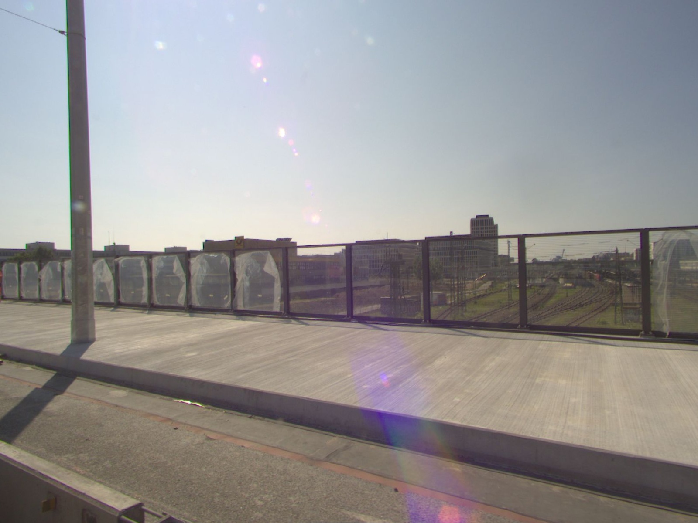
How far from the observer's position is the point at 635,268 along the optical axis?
7650 mm

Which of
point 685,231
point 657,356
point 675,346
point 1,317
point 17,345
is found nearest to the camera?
point 657,356

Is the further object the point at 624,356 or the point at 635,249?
the point at 635,249

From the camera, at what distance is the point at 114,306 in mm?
15044

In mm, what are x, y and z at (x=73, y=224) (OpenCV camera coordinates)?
(-5432, -696, 8388)

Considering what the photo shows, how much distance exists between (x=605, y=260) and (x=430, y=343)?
3537mm

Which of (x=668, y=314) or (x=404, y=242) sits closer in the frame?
(x=668, y=314)

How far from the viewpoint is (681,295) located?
730cm

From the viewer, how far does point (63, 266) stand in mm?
17762

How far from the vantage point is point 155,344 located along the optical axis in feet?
26.1

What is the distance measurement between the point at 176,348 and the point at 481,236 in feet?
20.5

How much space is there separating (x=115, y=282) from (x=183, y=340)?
9.48 metres

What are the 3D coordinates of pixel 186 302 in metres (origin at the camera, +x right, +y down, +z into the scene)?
(-5.23, 1.26, 13.67)

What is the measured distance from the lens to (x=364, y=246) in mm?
10288

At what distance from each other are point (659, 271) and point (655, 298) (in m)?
0.45

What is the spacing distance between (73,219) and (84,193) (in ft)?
1.78

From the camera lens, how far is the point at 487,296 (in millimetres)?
8797

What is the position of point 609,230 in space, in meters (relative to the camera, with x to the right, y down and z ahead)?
(4.65, -0.52, 7.74)

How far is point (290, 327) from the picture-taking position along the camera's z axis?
31.1 feet

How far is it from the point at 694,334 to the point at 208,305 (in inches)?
461

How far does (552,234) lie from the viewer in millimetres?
8292

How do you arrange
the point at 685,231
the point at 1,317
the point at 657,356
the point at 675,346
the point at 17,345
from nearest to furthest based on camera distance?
1. the point at 657,356
2. the point at 675,346
3. the point at 685,231
4. the point at 17,345
5. the point at 1,317

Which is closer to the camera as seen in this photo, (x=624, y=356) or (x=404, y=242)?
(x=624, y=356)
